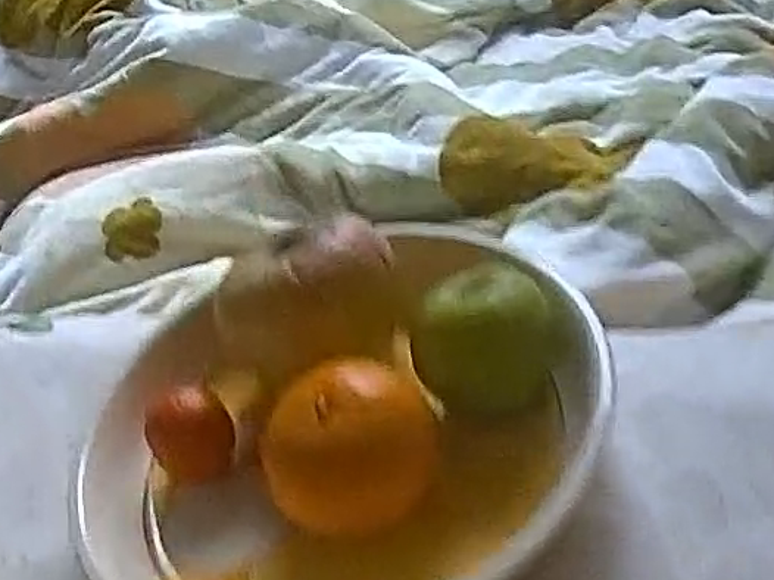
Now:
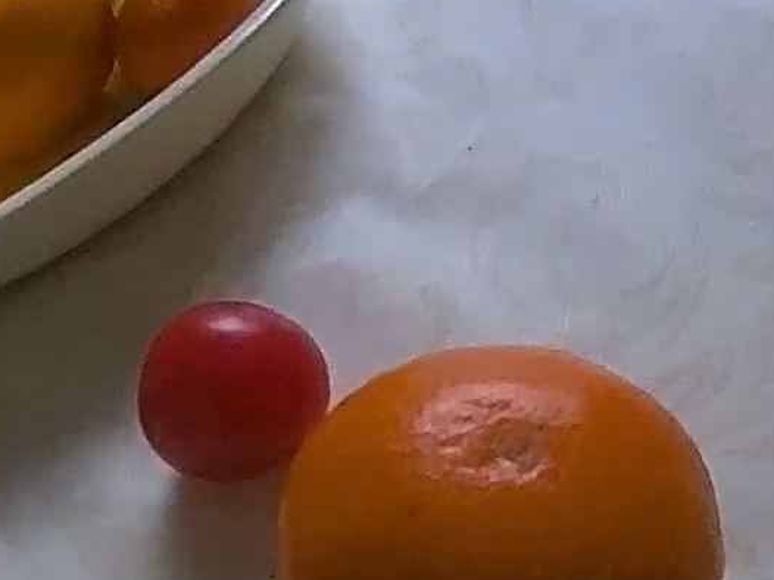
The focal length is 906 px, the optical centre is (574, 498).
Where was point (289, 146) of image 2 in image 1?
[585, 544]
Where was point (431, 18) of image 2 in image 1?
[670, 428]
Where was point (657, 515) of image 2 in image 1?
out of view
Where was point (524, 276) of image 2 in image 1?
out of view
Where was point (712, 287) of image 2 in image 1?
out of view
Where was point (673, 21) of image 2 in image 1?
out of view
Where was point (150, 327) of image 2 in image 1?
out of view
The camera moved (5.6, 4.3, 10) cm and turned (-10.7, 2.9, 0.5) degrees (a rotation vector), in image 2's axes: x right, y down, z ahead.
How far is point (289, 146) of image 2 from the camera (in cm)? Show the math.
Match in image 1: (585, 544)
Lens distortion: too large to triangulate
Estimated depth: about 19.4 cm
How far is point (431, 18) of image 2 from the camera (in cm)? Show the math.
Match in image 1: (670, 428)
Lens distortion: too large to triangulate
Estimated depth: about 21.5 cm
